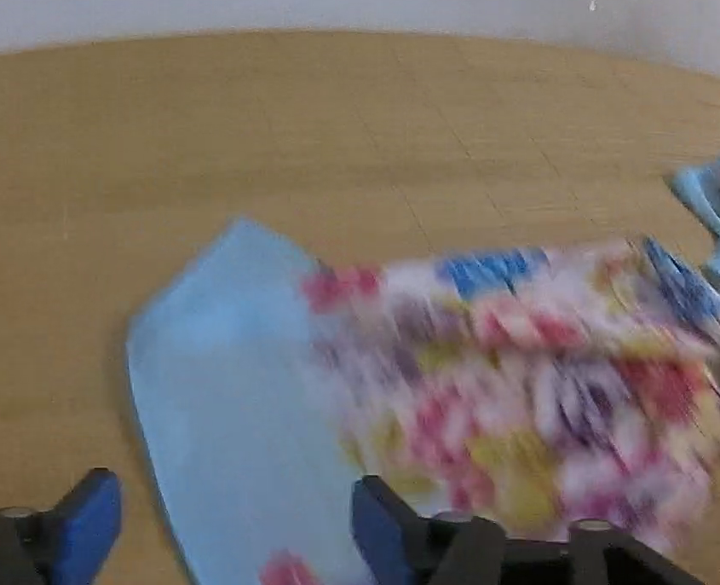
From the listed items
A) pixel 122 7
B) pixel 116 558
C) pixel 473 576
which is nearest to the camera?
pixel 473 576

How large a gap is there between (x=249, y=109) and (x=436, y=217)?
0.140 m

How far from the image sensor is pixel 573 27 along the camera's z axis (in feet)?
1.762

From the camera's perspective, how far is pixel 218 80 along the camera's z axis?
40.8cm

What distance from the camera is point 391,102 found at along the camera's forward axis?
1.407 ft

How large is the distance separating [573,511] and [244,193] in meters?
0.230

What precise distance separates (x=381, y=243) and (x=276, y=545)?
168 millimetres

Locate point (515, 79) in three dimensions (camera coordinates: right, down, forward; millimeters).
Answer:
(132, -173, 493)

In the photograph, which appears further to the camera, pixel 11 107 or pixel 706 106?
pixel 706 106

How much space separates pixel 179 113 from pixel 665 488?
0.346m

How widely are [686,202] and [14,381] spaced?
1.481 feet

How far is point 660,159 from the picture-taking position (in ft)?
1.518

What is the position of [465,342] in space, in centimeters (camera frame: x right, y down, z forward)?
(5.1, 2.3, 30.0)

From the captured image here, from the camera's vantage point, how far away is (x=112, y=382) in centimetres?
24.6

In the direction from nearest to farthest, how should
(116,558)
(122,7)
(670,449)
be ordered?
1. (116,558)
2. (670,449)
3. (122,7)

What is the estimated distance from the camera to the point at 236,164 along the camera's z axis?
35.3 centimetres

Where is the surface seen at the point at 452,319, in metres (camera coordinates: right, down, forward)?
(0.045, 0.013, 0.307)

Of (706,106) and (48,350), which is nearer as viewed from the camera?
(48,350)

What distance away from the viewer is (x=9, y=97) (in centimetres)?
36.2

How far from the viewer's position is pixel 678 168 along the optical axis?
1.519 feet

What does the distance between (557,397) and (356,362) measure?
0.324 feet

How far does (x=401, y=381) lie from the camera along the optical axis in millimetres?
278

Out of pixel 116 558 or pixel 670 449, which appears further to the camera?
pixel 670 449
